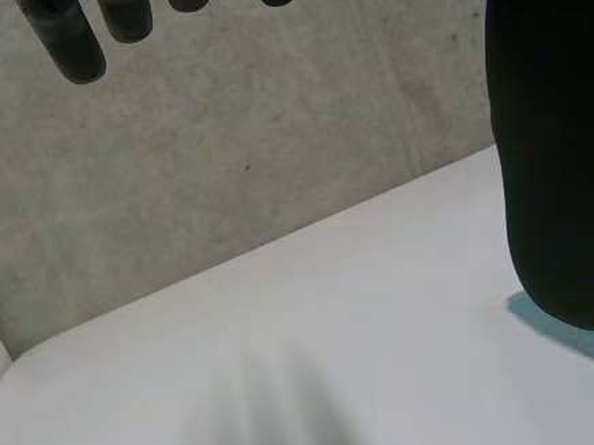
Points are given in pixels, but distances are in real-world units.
### Can you measure the spot at pixel <232, 121> to the spot at pixel <341, 183>?
About 15.9 centimetres

### Distance between the spot at pixel <412, 423> and the spot at pixel <51, 70> please
About 54.6 centimetres

### Work out how far the spot at pixel <181, 192> is from the spot at pixel <299, 229>.
About 15.4 centimetres

### What's the distance from my viewpoint to the spot at pixel <232, 121>?
About 64.9 centimetres

### Which is nearer in depth, the spot at pixel <181, 192> or the spot at pixel <444, 295>?
The spot at pixel <444, 295>

### I need to know which is nearer the camera, the spot at pixel <412, 423> or the spot at pixel <341, 183>.
The spot at pixel <412, 423>

### how far away is the spot at pixel <299, 229> from the camera in this shot
About 68.8 centimetres

